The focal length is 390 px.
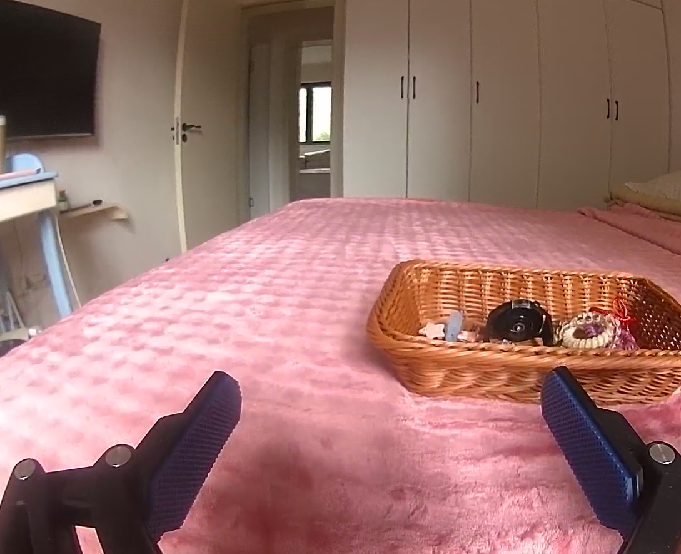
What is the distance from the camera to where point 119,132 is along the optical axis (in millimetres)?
1652

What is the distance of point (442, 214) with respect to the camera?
109.8 centimetres

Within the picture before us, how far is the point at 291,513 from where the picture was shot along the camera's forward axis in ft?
0.578

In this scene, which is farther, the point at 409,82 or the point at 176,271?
the point at 409,82

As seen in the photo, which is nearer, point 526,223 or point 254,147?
point 526,223

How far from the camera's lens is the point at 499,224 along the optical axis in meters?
0.974

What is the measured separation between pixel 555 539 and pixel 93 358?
0.401 m

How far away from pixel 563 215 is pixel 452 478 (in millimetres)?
1273

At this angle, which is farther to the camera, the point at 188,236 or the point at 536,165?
the point at 188,236

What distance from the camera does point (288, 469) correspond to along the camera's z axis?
0.209m

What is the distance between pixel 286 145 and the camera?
388.6 centimetres

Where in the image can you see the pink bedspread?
(366,511)

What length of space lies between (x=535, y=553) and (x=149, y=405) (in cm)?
27.5

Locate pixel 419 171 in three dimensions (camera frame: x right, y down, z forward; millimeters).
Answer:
(435, -590, 2058)

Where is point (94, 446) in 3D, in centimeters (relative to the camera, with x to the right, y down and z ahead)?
(-17.5, 11.6, 20.8)

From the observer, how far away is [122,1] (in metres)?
1.360

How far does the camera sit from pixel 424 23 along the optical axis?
5.863ft

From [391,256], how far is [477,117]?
5.436ft
